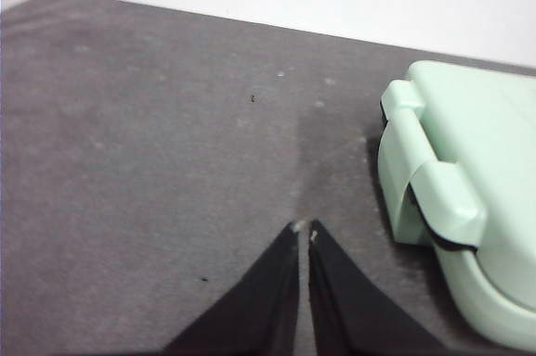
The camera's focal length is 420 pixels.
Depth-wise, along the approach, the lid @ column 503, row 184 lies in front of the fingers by 4.2 in.
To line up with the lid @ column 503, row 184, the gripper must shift right.
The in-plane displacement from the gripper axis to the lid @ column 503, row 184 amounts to 4.3 in to the right and 1.5 in down.
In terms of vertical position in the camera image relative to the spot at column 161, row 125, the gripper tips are further down.
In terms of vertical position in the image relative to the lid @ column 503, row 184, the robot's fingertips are further down.
